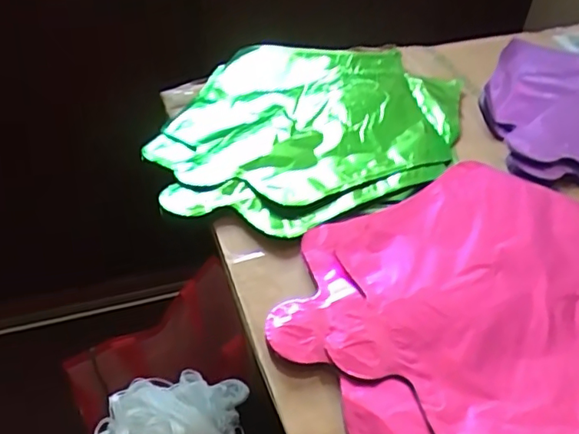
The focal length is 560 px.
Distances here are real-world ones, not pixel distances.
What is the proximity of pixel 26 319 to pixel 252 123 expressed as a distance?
980 millimetres

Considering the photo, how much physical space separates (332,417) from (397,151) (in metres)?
0.241

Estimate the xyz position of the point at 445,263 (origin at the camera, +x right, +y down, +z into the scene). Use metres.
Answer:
(0.105, 0.031, 0.377)

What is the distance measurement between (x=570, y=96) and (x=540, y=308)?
0.304 m

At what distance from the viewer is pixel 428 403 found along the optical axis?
30.5 centimetres

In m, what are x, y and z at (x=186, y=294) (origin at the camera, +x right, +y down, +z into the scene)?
(-0.153, 0.114, 0.824)

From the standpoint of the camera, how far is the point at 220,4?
993 mm

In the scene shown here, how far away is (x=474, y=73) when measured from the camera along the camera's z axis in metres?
0.620

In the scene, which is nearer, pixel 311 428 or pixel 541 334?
pixel 311 428

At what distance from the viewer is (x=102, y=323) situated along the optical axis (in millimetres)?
1276

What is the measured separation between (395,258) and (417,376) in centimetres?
8.7

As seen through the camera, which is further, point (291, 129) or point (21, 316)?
point (21, 316)

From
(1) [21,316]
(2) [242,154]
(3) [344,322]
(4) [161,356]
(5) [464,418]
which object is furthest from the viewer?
(1) [21,316]

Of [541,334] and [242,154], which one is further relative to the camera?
[242,154]

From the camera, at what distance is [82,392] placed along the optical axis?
0.779 meters

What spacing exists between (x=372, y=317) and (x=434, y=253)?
7.4 cm

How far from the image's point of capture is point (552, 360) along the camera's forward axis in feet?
1.088

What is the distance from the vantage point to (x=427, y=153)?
1.542 feet

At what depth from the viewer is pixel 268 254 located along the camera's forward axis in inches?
15.32

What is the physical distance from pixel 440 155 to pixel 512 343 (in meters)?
0.188

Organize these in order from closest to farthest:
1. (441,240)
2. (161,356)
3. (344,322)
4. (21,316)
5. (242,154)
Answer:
1. (344,322)
2. (441,240)
3. (242,154)
4. (161,356)
5. (21,316)

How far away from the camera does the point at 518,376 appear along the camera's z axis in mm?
321

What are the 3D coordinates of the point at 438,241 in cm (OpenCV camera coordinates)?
(10.4, 1.8, 39.1)
